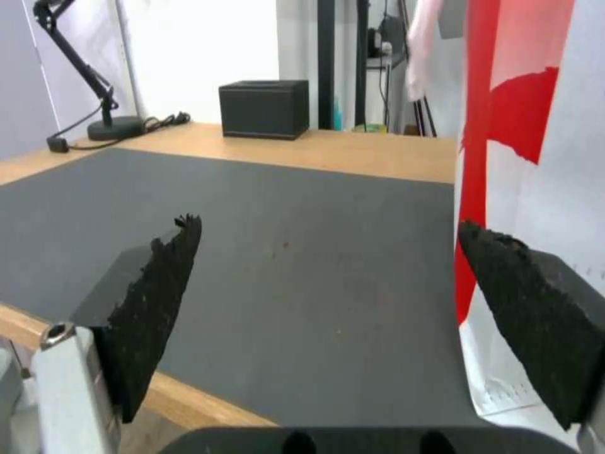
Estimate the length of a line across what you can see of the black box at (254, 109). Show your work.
Real size ≈ 22.4 cm
Endpoints: (221, 110), (308, 109)
Apparent size = √((308 − 221)² + (110 − 109)²) = 87 px
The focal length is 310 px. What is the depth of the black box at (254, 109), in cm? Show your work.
Depth = focal length × real size / apparent size = 310 × 22.4 / 87 = 79.8 cm
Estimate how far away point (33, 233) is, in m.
0.434
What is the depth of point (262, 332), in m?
0.280
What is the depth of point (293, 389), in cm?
23.5
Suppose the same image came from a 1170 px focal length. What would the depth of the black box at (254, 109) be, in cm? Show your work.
Depth = focal length × real size / apparent size = 1170 × 22.4 / 87 = 301.2 cm
